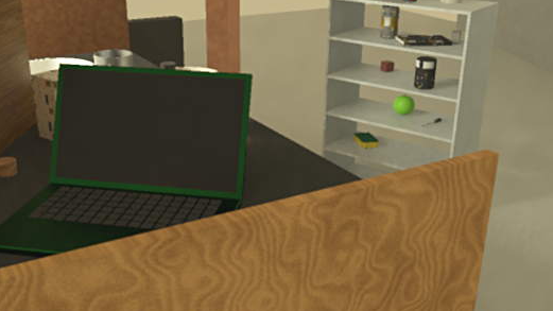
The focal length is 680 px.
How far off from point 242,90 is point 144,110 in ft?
0.527

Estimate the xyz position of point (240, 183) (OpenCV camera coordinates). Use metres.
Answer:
(-0.056, 0.043, 1.054)

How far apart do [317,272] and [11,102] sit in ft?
2.548

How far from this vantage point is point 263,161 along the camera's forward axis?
1233mm

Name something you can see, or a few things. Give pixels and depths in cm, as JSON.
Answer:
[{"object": "laptop", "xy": [134, 157], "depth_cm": 108.1}, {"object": "cylinder", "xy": [5, 167], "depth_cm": 114.3}]

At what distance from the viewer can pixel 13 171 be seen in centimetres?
115.3

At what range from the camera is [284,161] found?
1235mm

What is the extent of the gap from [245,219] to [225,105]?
0.372 meters

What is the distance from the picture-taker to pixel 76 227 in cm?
95.5

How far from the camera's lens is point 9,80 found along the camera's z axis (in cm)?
128.4

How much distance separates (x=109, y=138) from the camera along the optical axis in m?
1.089

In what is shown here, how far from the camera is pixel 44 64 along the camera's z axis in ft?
5.342

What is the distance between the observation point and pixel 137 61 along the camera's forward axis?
1.937 metres

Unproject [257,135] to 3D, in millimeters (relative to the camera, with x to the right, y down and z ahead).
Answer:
(-39, -40, 1366)
